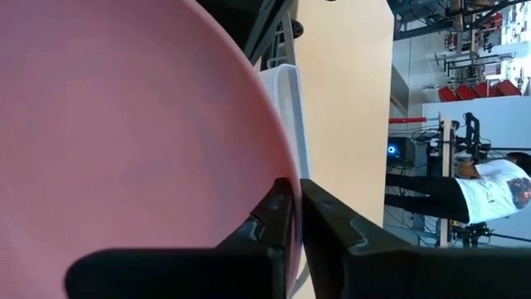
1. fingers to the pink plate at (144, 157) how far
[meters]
0.086
